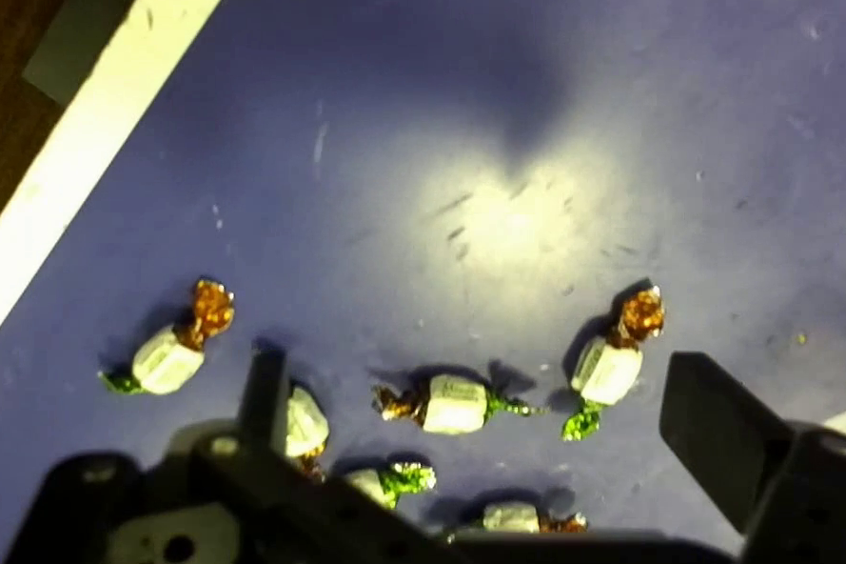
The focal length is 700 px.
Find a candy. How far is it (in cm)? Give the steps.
Position in the image: (169, 356)
Edge pixels: (126, 394), (231, 294)
Size in pixels = √((231 - 126)² + (394 - 294)²) = 145 px
Actual size ≈ 5.4 cm
Depth = focal length × actual size / size in pixels = 700 × 5.4 / 145 = 26.1 cm
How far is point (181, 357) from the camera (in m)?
0.24
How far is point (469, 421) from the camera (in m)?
0.25
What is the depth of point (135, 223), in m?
0.24
